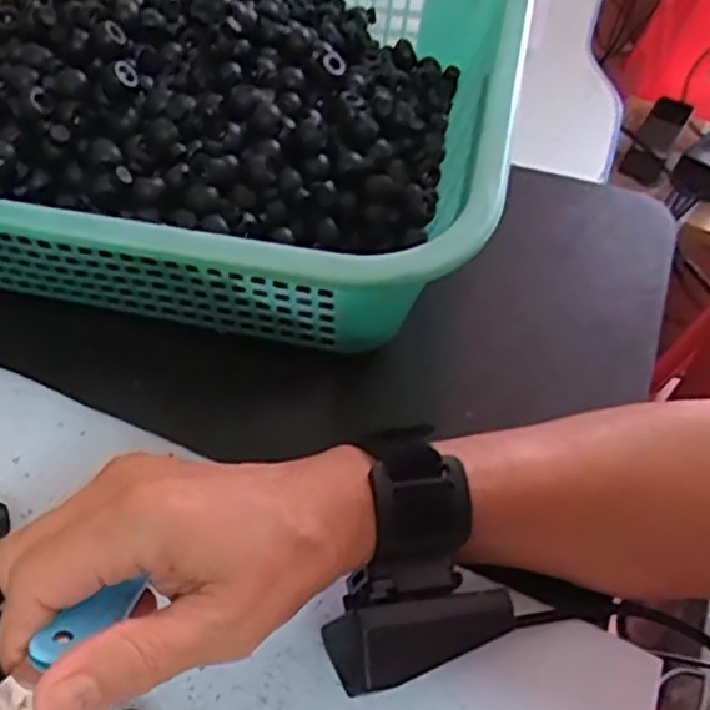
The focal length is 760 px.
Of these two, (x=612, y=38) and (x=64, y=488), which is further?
(x=612, y=38)

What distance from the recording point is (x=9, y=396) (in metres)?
0.37

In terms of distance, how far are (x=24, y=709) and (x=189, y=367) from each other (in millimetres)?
257

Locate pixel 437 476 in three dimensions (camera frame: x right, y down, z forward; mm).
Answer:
(29, 45, 279)

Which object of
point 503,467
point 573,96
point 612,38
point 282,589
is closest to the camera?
point 282,589

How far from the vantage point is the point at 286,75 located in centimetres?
42.7

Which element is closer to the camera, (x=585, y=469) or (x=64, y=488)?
(x=585, y=469)

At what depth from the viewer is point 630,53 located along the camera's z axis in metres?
2.33

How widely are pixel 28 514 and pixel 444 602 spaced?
195 millimetres

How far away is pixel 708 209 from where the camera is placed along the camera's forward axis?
1241mm

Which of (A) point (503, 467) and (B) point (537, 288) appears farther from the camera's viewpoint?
(B) point (537, 288)

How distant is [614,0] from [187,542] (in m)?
2.33

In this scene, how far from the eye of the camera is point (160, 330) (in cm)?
43.2

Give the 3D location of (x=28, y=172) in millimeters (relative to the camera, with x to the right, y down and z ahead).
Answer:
(-164, -91, 369)

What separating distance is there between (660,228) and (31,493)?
38.9 cm

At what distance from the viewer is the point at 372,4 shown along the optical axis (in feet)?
1.72

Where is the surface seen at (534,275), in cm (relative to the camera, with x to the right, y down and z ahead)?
(10.3, -4.5, 47.2)

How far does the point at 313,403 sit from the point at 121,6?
0.776 feet

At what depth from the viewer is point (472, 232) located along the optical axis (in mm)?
331

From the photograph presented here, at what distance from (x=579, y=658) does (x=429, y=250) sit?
0.18 meters

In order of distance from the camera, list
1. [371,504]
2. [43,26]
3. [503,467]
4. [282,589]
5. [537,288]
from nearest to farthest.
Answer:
[282,589], [371,504], [503,467], [43,26], [537,288]

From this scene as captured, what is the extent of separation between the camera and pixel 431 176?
0.45 m

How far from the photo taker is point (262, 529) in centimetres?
24.3
